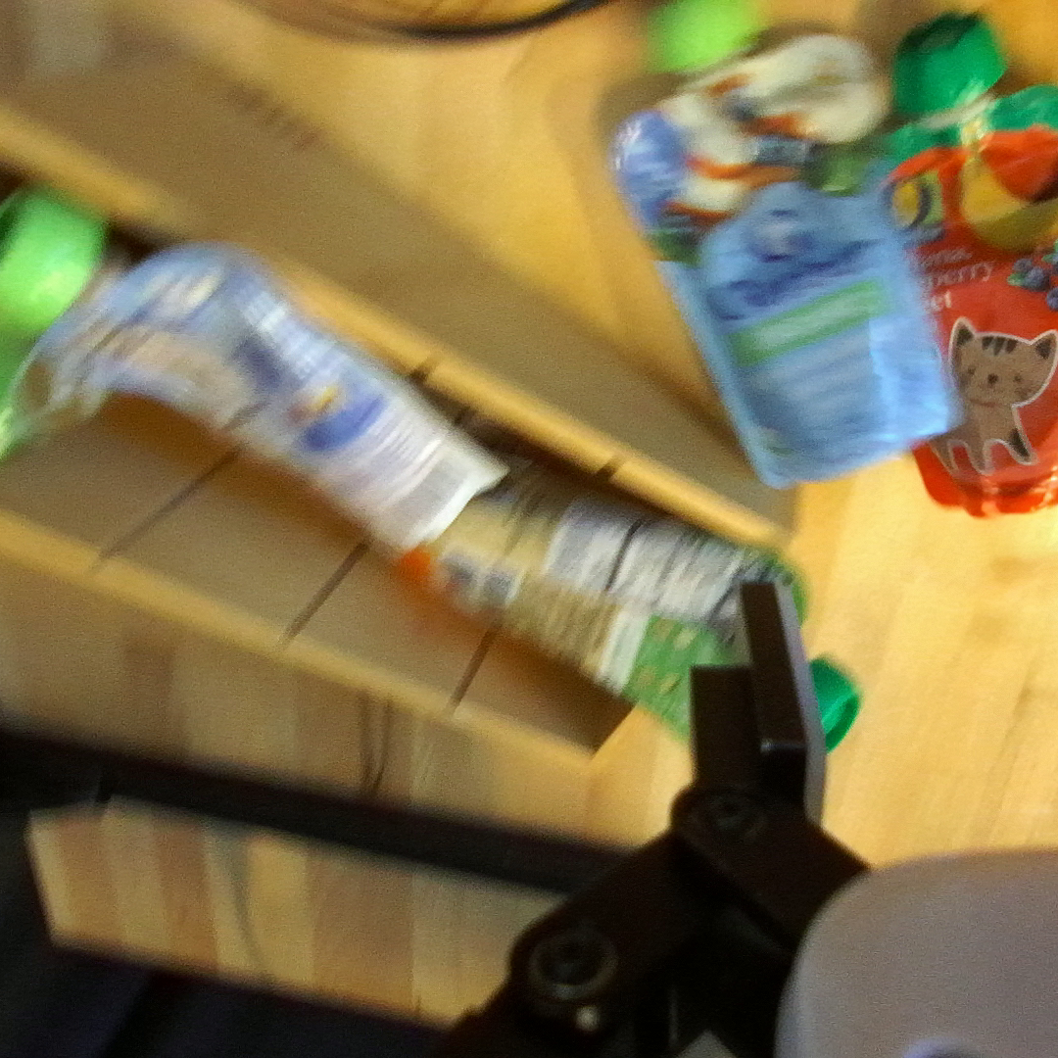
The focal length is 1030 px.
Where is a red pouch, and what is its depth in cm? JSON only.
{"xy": [997, 255], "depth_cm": 30.0}
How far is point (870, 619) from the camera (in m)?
0.409
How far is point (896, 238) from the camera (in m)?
0.316
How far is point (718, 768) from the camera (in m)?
0.117
